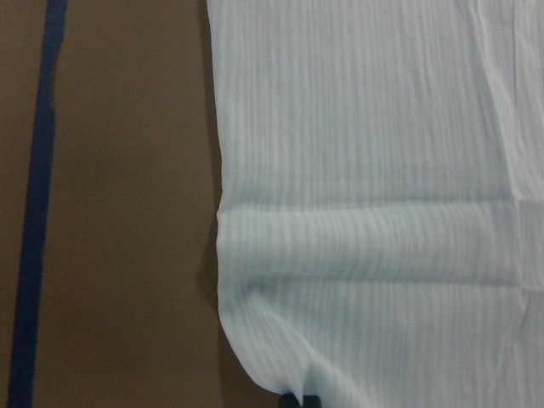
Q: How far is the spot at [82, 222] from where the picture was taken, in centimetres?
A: It's 18.1 cm away.
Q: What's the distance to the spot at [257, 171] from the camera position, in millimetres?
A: It's about 192 mm away.
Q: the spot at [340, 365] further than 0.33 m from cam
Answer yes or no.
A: no
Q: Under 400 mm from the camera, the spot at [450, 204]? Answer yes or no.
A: yes
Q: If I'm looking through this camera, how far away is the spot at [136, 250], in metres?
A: Estimated at 0.180 m.
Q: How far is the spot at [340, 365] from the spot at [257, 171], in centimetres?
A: Just about 9.7 cm.
